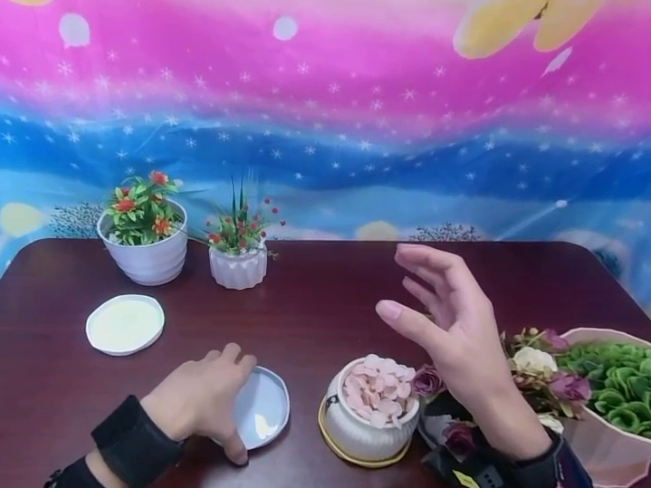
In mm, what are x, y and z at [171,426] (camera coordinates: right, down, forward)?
(-134, 177, 358)

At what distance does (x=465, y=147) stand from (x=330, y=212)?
0.765 ft

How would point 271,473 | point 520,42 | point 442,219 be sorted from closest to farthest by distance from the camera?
point 271,473
point 520,42
point 442,219

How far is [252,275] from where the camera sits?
0.64 meters

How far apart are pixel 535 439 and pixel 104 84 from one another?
60.4 cm

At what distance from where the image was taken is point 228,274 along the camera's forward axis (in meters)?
0.62

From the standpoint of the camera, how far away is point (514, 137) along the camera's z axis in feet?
2.23

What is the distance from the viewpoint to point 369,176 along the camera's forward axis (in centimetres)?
67.6

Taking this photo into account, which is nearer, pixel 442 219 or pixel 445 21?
pixel 445 21

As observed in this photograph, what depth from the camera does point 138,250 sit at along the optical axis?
563 millimetres

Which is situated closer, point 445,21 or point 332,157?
point 445,21

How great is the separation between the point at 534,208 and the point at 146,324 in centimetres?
64.6

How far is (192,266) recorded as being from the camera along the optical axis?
679mm

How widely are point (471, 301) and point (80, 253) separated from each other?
661 mm

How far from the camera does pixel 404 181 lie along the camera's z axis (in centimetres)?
70.9

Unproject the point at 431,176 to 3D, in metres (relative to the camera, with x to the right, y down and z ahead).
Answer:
(0.166, -0.119, 0.708)

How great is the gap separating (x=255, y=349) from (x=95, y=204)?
1.204 feet

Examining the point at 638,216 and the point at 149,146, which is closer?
the point at 149,146

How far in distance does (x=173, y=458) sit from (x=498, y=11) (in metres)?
0.58

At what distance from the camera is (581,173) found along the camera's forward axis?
27.79 inches

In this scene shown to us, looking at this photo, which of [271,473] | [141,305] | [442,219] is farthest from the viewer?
[442,219]

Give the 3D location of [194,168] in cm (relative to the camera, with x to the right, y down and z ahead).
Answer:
(-20.8, -13.3, 65.2)

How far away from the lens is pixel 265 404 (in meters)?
0.49
